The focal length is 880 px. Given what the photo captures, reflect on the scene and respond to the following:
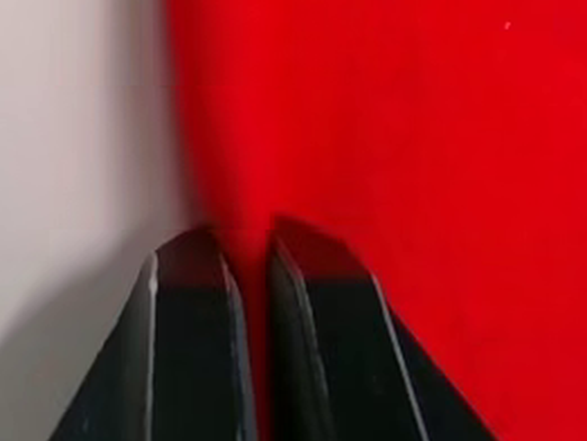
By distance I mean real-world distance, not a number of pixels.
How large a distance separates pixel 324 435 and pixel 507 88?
0.265 ft

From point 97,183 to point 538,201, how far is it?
0.06 m

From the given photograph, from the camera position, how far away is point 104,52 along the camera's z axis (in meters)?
0.11

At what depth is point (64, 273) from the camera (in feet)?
0.31

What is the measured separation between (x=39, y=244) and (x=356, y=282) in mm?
37

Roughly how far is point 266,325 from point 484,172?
52mm

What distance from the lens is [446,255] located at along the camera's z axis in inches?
4.40

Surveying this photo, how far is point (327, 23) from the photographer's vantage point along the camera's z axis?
11.9 centimetres

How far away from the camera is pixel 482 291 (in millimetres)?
112

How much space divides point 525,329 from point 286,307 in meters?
0.05

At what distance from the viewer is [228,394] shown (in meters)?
0.07

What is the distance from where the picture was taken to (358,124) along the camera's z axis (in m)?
0.11

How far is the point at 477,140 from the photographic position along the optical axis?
0.12m

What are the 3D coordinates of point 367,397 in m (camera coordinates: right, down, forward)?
(0.005, 0.013, 0.067)

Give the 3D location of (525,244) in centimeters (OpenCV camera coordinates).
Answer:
(3.0, 0.3, 11.9)

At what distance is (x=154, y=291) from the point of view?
73 mm

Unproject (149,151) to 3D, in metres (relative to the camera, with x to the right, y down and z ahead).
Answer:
(-0.018, -0.009, 0.108)
